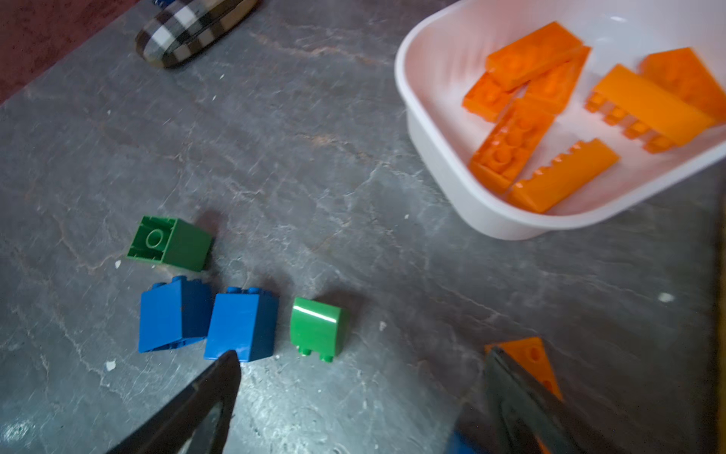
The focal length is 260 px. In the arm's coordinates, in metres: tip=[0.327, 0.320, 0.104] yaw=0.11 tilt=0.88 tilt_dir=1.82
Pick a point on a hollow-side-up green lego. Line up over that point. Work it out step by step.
Hollow-side-up green lego: pixel (168, 243)
Spot straight below the gripper: (377, 352)
Error right in the image: about -0.143 m
Error up in the image: about 0.067 m
Image right, in the arm's axes = (cos(yaw), sin(yaw)) = (cos(0.11), sin(0.11)) = (0.994, 0.110)
Image up, in the arm's axes = (-sin(yaw), cos(yaw)) = (-0.110, 0.994)
Move = error right * image right + error up * image up = -0.143 * (0.994, 0.110) + 0.067 * (-0.110, 0.994) = (-0.150, 0.051) m
New position = tip + move = (0.327, 0.320) + (-0.150, 0.051) = (0.177, 0.371) m
Length of the move = sqrt((-0.150)^2 + 0.051^2) = 0.158 m
Already lined up (within 0.02 m)? 0.158 >= 0.02, so no
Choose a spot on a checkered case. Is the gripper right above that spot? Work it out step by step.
Checkered case: pixel (192, 27)
Spot straight below the gripper: (377, 352)
Error right in the image: about -0.193 m
Error up in the image: about 0.310 m
Image right, in the arm's axes = (cos(yaw), sin(yaw)) = (cos(0.11), sin(0.11)) = (0.994, 0.110)
Image up, in the arm's axes = (-sin(yaw), cos(yaw)) = (-0.110, 0.994)
Move = error right * image right + error up * image up = -0.193 * (0.994, 0.110) + 0.310 * (-0.110, 0.994) = (-0.226, 0.287) m
New position = tip + move = (0.327, 0.320) + (-0.226, 0.287) = (0.101, 0.607) m
Length of the move = sqrt((-0.226)^2 + 0.287^2) = 0.365 m
Lined up (within 0.02 m)? 0.365 >= 0.02, so no
